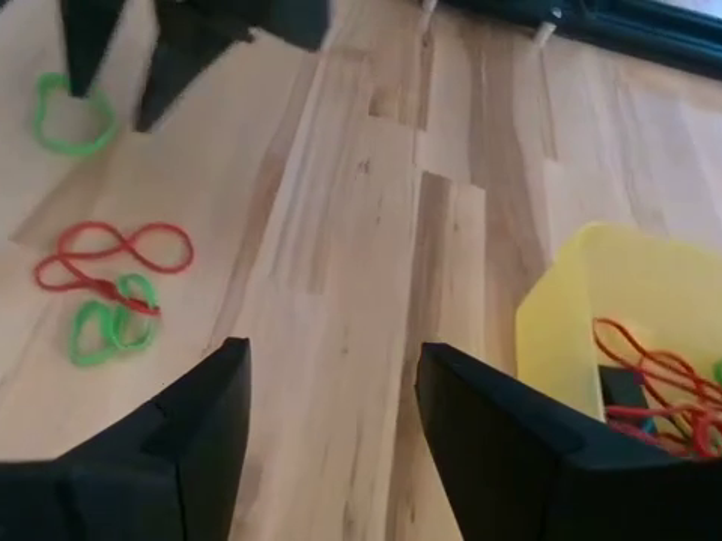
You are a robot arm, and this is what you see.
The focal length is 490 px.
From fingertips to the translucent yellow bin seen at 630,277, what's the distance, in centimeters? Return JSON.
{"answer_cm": 22.2}
